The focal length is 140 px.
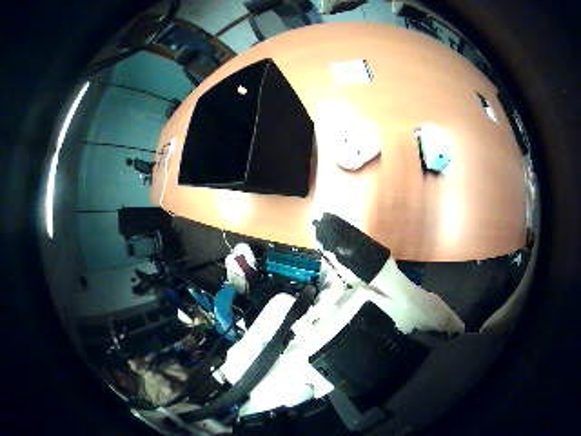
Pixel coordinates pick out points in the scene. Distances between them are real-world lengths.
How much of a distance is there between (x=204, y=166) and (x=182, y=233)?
2954 mm

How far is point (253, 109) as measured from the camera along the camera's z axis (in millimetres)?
382

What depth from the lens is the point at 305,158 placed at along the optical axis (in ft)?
1.273

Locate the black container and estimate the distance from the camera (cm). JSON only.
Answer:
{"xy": [247, 129], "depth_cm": 50.7}

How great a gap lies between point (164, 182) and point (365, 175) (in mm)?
1722

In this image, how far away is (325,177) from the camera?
416 millimetres

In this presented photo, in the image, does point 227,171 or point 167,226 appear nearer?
point 227,171

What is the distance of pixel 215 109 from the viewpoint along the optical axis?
1.153 ft

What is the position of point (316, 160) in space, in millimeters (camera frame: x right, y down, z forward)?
(95, -178, 427)

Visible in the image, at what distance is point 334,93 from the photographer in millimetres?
378

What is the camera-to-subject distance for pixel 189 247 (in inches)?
92.27

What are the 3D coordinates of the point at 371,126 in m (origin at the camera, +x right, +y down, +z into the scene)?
(0.263, -0.279, 0.340)

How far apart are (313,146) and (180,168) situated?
1.364ft

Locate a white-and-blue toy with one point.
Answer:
(434, 149)

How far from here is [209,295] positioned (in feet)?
1.890

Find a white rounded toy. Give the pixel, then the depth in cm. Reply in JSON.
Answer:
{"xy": [356, 148], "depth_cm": 29.2}

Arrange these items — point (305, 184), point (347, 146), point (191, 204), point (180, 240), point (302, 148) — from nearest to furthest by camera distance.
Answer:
point (347, 146), point (302, 148), point (305, 184), point (191, 204), point (180, 240)

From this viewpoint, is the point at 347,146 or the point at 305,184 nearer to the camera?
the point at 347,146

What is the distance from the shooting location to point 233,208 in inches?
23.66

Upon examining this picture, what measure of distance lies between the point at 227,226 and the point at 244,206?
146 millimetres
